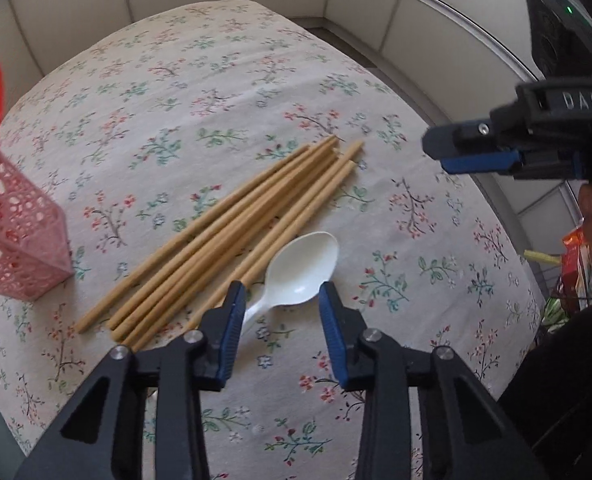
If I drew a straight line from the white spoon at (x=299, y=269) to the adjacent chopsticks at (x=228, y=235), how long would it be? Use cm.

~5.1 cm.

From point (x=329, y=20), how far is point (x=463, y=320)? Use cm.

~123.0 cm.

For this image, determine the depth of the adjacent chopsticks at (x=228, y=235). Use cm.

~16.0 cm.

Calculate the distance from point (x=231, y=47) to point (x=215, y=243). Use cm.

~28.2 cm.

depth check: point (x=329, y=20) vs the white spoon at (x=299, y=269), which is farther

Point (x=329, y=20).

Who's closer to the camera, point (x=131, y=255) or point (x=138, y=110)?

Point (x=131, y=255).

Is the camera closer to point (x=215, y=243) than to point (x=231, y=47)? (yes/no)

Yes.

How far does point (x=377, y=36) lie from the point of view of this shot? Use cm.

~66.6 cm.

